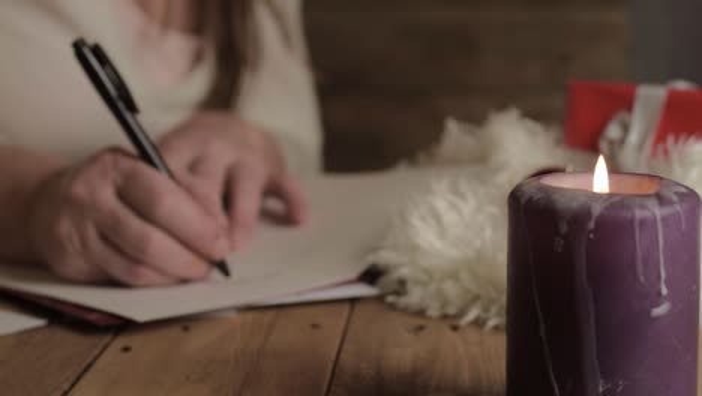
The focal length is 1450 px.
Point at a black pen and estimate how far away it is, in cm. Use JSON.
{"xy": [122, 107], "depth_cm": 68.9}
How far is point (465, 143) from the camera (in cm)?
84.8
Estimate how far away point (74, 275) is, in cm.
67.5
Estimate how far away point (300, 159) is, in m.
0.939
